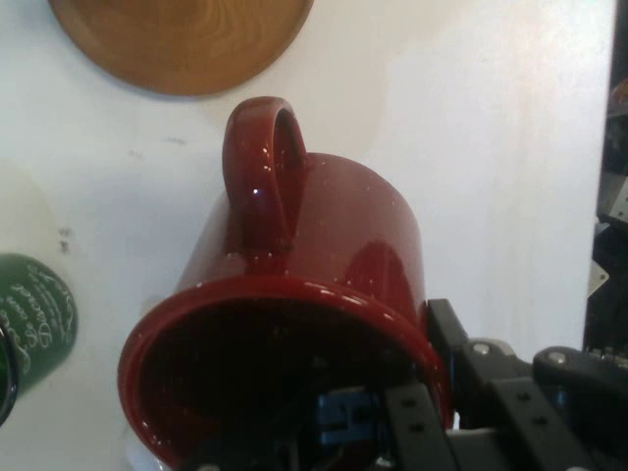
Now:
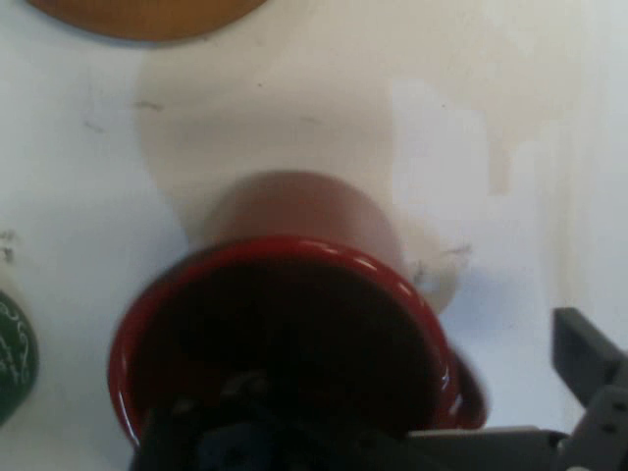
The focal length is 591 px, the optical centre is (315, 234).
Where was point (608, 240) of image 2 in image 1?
[504, 250]
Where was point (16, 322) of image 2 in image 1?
[65, 296]
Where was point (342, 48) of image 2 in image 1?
[314, 106]
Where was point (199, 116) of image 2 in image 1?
[212, 149]
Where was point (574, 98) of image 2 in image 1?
[474, 146]
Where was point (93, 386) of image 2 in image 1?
[117, 352]
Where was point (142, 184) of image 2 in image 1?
[167, 197]
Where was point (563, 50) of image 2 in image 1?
[466, 113]
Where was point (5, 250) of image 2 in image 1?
[62, 243]
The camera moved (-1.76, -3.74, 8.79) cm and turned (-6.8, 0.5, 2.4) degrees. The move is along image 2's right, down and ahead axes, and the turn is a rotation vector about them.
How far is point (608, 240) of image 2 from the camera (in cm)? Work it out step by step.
Same point in image 1: (504, 250)
Lens distortion: small
Corrected for the turn = (504, 250) rotated by (6.8, -0.5, -2.4) degrees = (498, 172)
Parallax in x = 498 - 608 = -110 px
Pixels from centre = 498 - 315 = 183 px
Depth = (focal length * move right - pixels from centre * move ahead) / parallax = (591 * (-1.76) - 183 * 8.79) / (-110) = (-1040.16 - 1608.57) / (-110) = -2648.73 / (-110) = 24.1 cm
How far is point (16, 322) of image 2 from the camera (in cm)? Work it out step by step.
Same point in image 1: (65, 296)
Lens distortion: small
Corrected for the turn = (65, 296) rotated by (6.8, -0.5, -2.4) degrees = (62, 236)
Parallax in y = 236 - 322 = -86 px
Pixels from centre = 236 - 234 = 2 px
Depth = (focal length * move down - pixels from centre * move ahead) / parallax = (591 * (-3.74) - 2 * 8.79) / (-86) = (-2210.34 - 17.58) / (-86) = -2227.92 / (-86) = 25.9 cm
